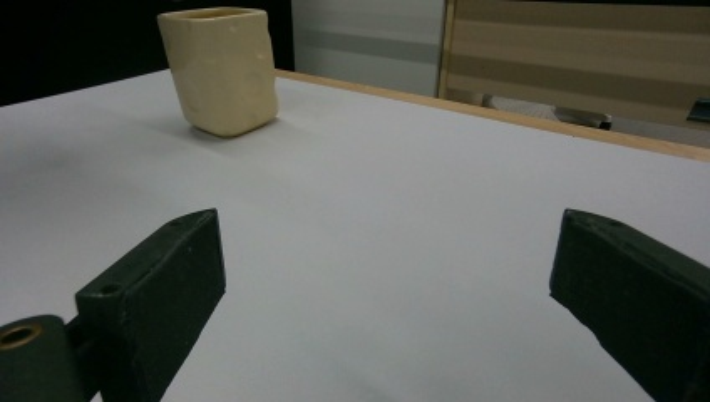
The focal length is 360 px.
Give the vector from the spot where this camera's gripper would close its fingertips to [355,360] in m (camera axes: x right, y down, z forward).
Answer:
(-0.008, 0.063, 0.050)

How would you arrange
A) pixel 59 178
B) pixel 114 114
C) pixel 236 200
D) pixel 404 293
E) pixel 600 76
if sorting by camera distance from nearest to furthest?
1. pixel 404 293
2. pixel 236 200
3. pixel 59 178
4. pixel 114 114
5. pixel 600 76

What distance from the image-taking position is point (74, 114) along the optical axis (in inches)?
16.85

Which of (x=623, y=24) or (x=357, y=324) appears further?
(x=623, y=24)

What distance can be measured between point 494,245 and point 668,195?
0.159m

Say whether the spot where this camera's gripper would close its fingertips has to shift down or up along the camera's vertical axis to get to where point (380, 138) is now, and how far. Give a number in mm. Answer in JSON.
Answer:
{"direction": "up", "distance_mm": 72}

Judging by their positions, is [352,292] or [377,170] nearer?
[352,292]

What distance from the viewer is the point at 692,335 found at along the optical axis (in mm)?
63

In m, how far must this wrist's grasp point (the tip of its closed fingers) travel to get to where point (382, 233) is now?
0.126

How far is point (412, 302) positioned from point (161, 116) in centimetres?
37.7

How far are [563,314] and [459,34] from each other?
142.0cm

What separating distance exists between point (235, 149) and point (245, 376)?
9.21 inches

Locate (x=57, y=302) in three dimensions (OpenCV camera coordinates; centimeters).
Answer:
(-15.7, 5.3, 19.1)

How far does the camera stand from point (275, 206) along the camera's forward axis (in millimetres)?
264

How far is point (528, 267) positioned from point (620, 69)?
1.283 m

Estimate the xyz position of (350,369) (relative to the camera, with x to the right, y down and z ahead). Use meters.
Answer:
(-0.001, 0.073, 0.159)

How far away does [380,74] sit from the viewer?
5.302 feet

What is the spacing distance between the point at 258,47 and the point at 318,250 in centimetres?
22.4

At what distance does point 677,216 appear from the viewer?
0.249m

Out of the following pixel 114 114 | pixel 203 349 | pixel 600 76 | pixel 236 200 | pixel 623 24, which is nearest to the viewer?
pixel 203 349

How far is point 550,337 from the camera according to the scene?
171 mm

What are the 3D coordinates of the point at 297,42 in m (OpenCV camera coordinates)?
(-0.274, -0.778, 1.770)

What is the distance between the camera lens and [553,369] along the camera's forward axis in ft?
0.516

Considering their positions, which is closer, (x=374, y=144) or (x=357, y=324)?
(x=357, y=324)

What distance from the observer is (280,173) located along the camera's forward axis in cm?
30.5

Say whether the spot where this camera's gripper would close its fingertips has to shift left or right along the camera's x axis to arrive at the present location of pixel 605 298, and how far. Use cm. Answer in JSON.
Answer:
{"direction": "right", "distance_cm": 4.7}

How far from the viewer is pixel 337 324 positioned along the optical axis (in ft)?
0.586
